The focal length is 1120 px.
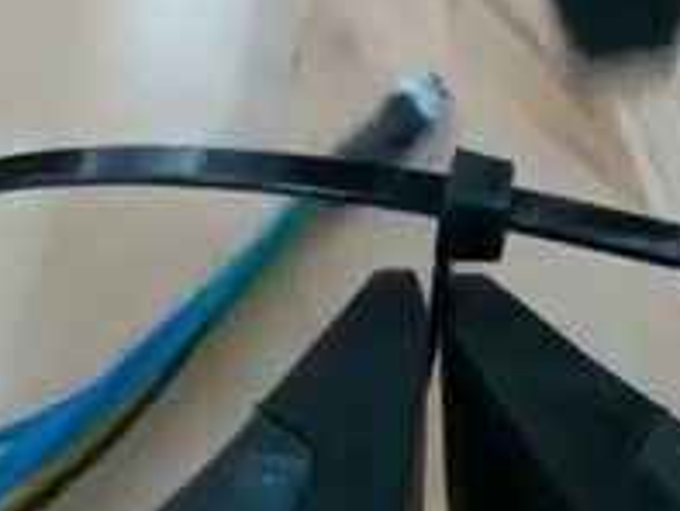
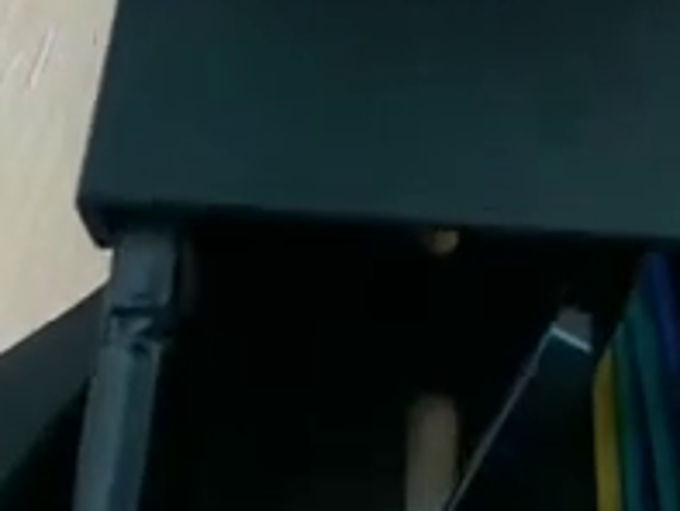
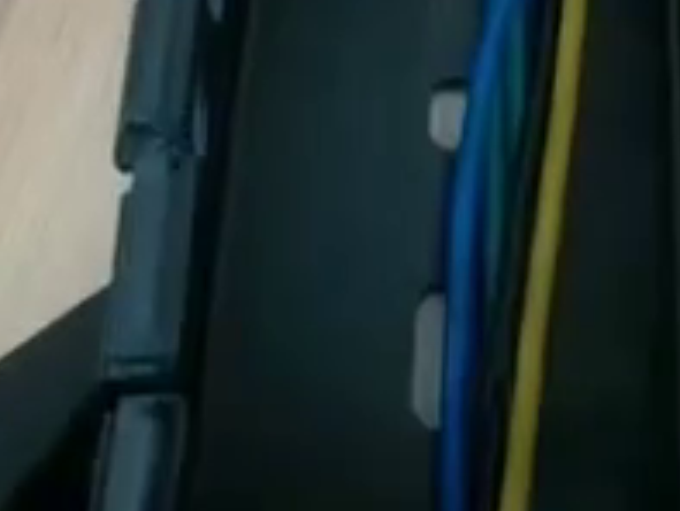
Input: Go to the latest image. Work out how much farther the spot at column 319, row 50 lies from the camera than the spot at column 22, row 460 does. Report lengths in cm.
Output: 5.1
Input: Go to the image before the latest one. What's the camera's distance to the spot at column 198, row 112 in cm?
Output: 7.5
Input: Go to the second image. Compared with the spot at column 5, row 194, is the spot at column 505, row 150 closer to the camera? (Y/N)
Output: Y
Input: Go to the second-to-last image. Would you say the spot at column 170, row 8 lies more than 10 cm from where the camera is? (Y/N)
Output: N
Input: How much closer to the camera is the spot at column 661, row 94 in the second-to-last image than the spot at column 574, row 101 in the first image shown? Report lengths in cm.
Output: 22.5
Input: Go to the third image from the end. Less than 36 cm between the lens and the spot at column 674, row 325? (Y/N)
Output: Y
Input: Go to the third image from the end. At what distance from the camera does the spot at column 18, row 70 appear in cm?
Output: 23.5
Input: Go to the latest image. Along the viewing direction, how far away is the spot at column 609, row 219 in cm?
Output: 11.5
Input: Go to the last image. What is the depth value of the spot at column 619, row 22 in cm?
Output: 11.8
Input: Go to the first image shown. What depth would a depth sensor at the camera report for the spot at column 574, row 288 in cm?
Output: 24.8
